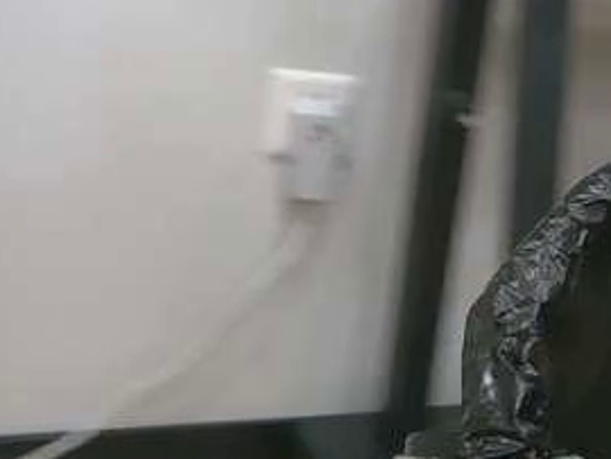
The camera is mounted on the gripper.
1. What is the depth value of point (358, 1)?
86.1 cm.
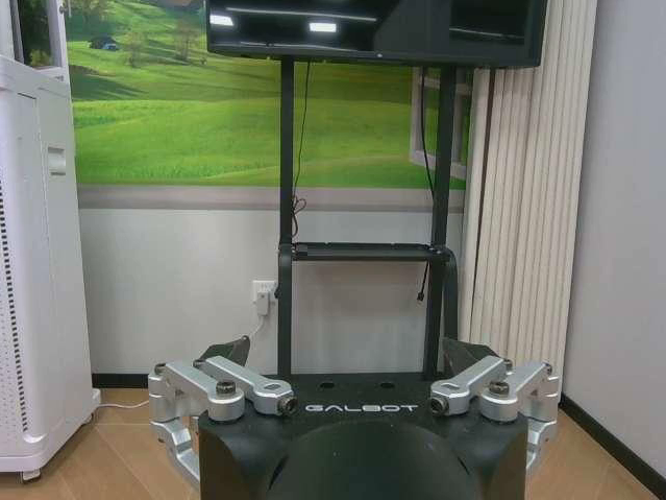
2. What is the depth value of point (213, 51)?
112.0 cm.
